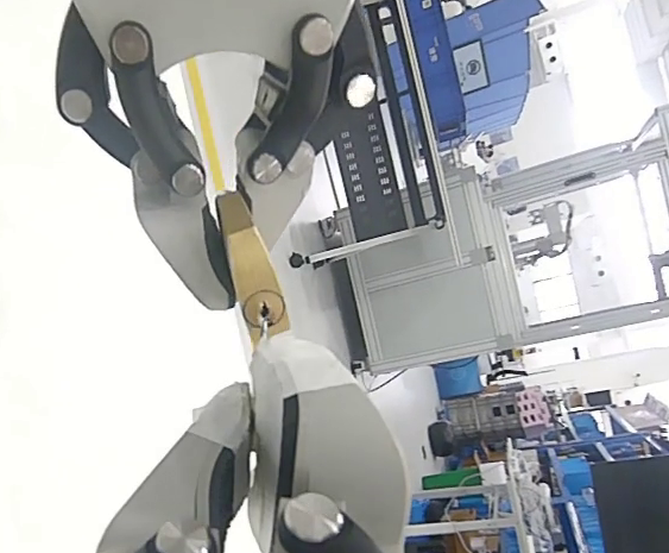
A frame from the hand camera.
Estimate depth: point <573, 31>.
702.6 cm.

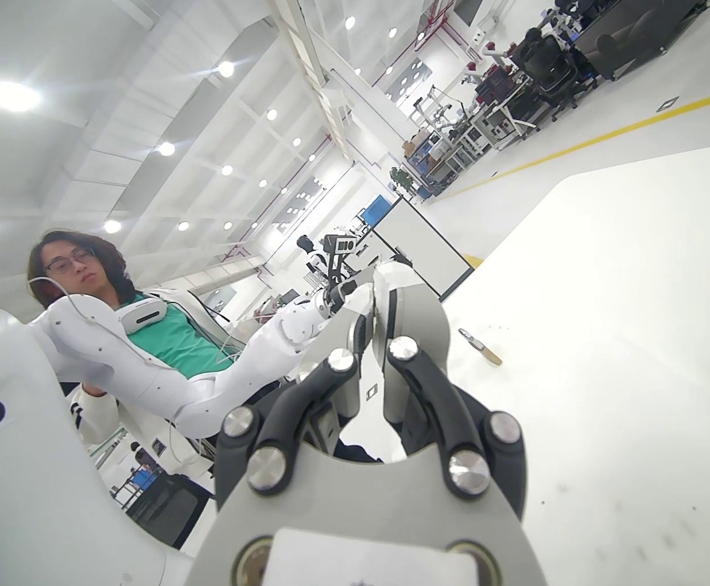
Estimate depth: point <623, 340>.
25.1 cm.

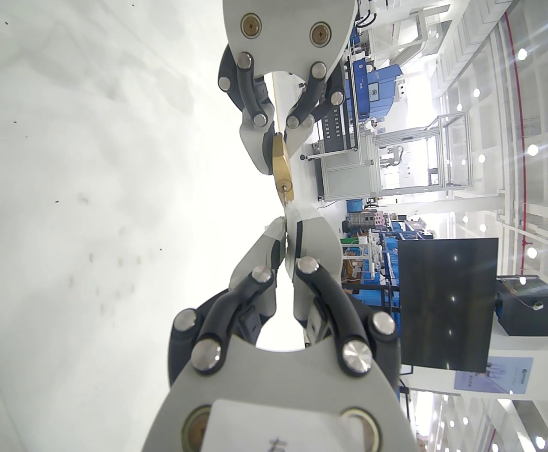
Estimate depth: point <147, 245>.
20.5 cm.

